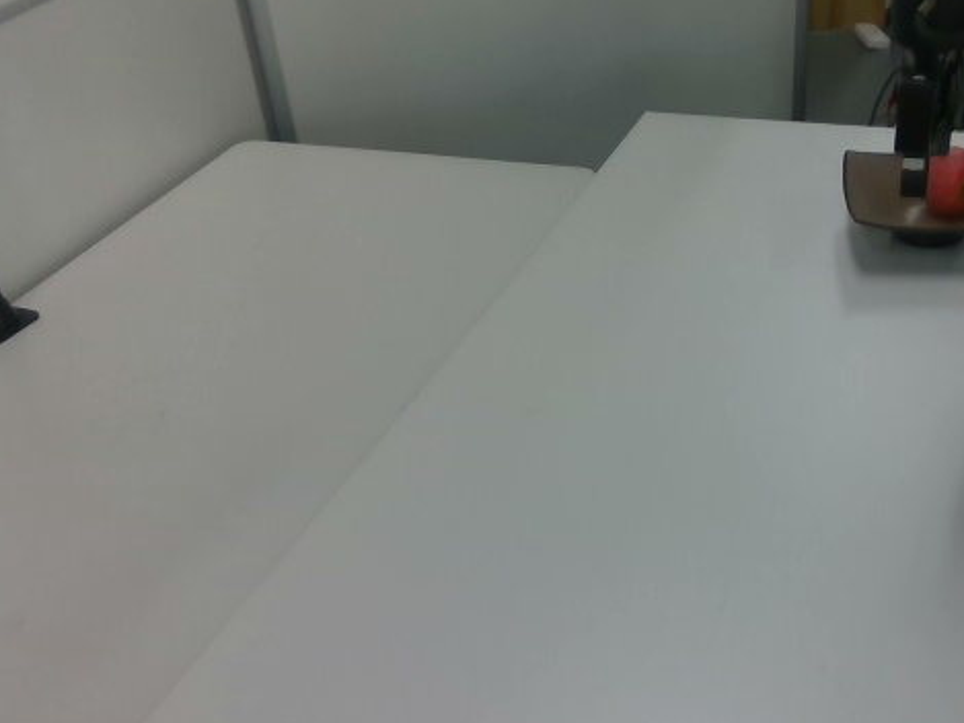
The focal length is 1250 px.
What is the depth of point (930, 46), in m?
0.972
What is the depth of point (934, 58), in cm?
97.6
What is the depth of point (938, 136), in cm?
109.1
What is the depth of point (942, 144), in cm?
109.4
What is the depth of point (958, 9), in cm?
95.4
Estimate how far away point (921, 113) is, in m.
0.970
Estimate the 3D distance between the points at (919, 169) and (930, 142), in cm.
2.3
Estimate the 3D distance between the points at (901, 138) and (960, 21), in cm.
9.5
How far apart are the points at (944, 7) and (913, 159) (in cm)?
11.7
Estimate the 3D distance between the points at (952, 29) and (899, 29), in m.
0.042
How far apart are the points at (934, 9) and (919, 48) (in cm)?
3.1
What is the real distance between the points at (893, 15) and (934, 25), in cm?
3.9
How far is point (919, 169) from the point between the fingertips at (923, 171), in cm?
6.2
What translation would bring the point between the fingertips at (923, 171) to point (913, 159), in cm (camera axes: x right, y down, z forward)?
-2.5, 0.4, -6.0
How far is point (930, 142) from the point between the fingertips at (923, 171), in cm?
7.3
